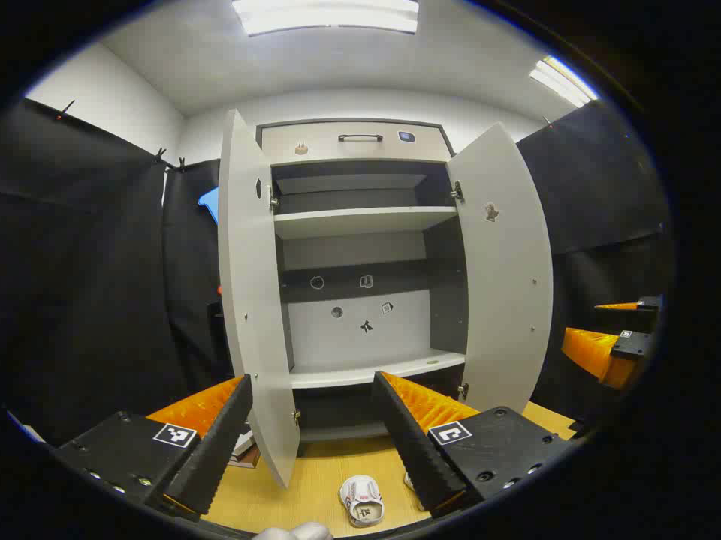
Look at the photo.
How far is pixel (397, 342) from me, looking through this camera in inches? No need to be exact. Around 31 inches.
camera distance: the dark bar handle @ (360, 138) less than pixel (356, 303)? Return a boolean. True
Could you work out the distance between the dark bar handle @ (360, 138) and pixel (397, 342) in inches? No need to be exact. Around 28 inches.
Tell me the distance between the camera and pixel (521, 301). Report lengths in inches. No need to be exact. Around 15 inches.
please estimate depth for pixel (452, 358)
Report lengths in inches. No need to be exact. Around 22 inches.
